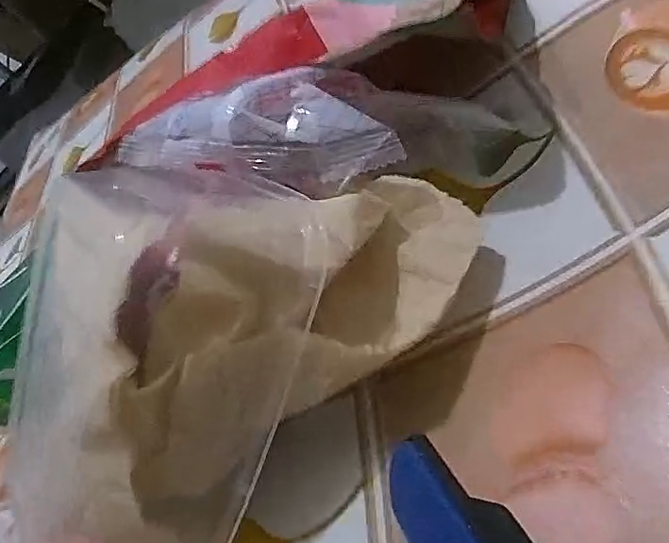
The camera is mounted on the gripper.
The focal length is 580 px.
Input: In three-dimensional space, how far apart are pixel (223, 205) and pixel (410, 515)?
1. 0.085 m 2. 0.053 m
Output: 1.
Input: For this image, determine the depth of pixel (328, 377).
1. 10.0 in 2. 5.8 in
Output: 2.
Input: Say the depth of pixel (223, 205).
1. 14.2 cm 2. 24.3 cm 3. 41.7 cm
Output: 1.
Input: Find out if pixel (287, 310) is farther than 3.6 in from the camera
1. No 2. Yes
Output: 2.
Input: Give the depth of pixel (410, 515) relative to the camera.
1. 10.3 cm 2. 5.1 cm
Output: 1.
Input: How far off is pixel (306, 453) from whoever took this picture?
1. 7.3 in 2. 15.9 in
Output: 1.
